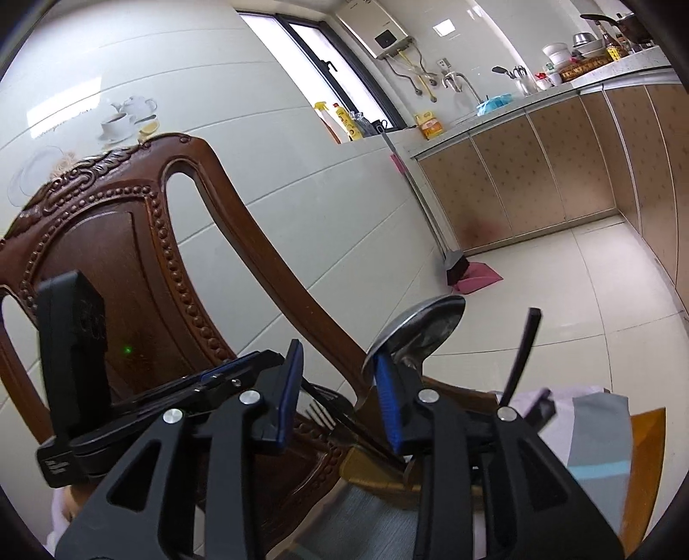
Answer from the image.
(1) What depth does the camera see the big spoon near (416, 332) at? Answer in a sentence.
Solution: It's roughly 12.0 centimetres from the lens.
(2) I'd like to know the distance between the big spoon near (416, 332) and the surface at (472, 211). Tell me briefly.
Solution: Roughly 167.0 centimetres.
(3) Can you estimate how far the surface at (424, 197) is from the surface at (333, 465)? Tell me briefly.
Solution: Best guess: 144.2 centimetres.
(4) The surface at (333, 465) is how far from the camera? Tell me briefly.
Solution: 27.3 centimetres from the camera.
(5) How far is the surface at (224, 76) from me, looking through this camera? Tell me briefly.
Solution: Estimated at 69.2 centimetres.
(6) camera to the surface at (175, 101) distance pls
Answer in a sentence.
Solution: It's roughly 56.1 centimetres from the lens.
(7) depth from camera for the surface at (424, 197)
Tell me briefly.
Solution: Looks like 142.8 centimetres.
